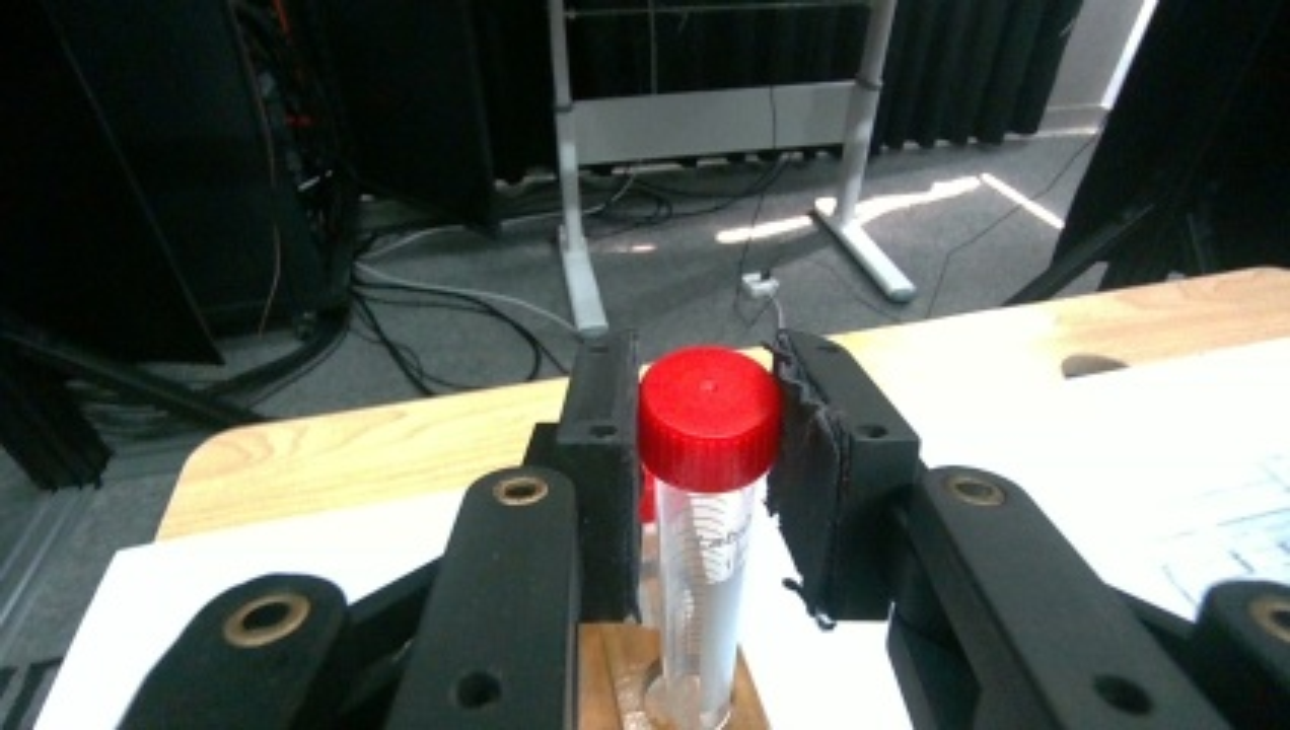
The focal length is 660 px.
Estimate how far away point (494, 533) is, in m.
0.063
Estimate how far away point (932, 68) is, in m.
2.090
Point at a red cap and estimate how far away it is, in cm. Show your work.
Location: (710, 393)
Edge pixels: (708, 348), (708, 491)
Apparent size = 491 − 348 = 143 px
True size ≈ 2.0 cm
Depth = focal length × true size / apparent size = 660 × 2.0 / 143 = 9.2 cm
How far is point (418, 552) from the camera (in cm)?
29.5
